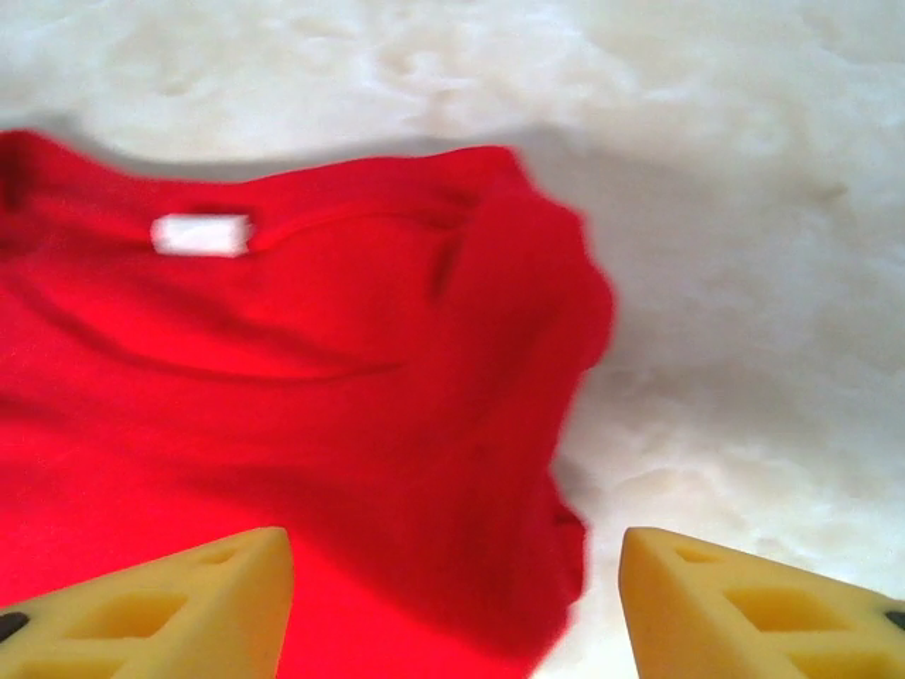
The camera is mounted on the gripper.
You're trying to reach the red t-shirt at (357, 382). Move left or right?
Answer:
Left
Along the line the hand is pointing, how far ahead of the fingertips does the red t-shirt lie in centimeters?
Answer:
Approx. 6.1 cm
